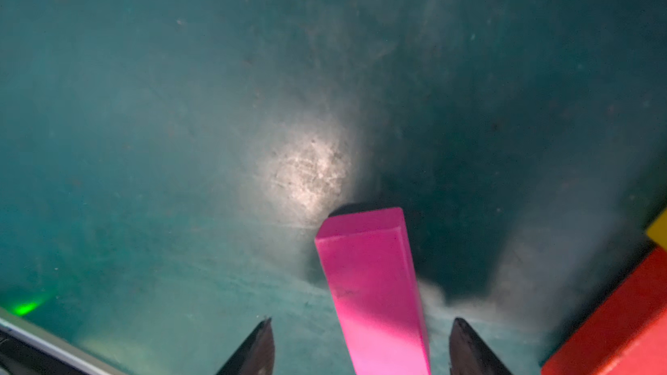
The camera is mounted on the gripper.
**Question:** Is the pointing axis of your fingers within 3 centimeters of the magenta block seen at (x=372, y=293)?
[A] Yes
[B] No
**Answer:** A

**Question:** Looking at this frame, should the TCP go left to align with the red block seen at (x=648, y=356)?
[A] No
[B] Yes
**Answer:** A

